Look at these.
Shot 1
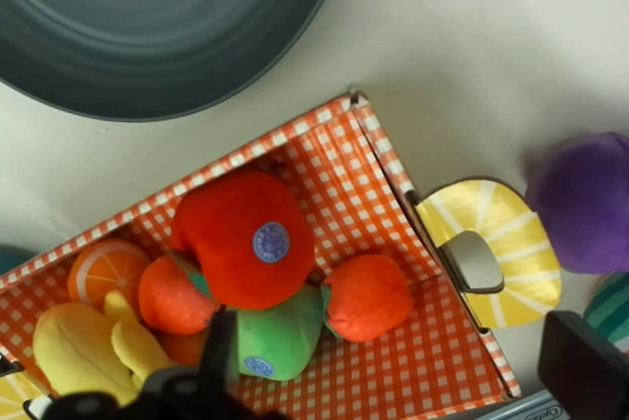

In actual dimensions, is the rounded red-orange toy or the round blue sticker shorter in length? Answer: the round blue sticker
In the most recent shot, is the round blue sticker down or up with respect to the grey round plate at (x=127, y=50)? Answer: down
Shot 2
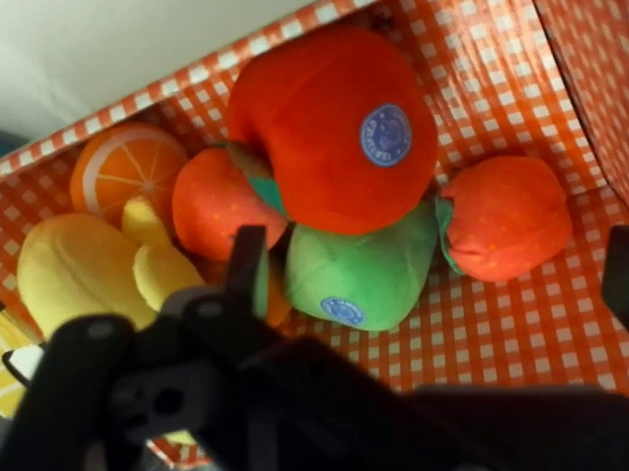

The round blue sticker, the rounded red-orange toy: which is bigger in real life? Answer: the rounded red-orange toy
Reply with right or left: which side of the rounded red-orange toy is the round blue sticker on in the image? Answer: left
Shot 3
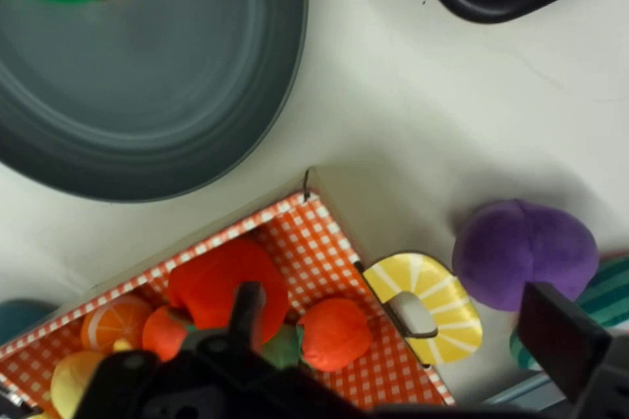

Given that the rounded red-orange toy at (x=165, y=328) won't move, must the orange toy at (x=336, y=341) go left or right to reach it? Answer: left
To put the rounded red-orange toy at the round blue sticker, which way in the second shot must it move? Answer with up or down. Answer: up
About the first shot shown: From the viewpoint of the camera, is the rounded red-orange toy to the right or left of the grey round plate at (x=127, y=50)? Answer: right
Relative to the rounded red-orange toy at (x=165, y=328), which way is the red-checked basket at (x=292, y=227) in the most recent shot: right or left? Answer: right
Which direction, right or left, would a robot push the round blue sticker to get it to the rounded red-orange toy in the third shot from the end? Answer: right
